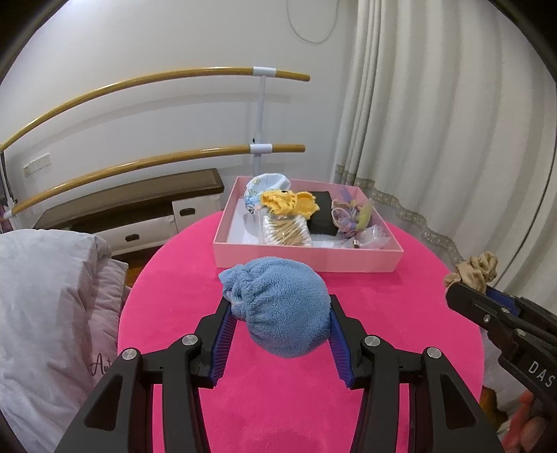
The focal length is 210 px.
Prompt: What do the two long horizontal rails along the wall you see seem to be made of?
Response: wood

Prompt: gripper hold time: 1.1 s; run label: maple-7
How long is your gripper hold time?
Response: 1.1 s

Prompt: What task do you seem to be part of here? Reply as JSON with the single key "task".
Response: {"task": "handling soft items around a pink box on a table"}

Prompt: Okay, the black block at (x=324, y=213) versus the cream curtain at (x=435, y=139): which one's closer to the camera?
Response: The black block.

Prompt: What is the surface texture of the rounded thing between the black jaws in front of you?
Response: soft and fuzzy

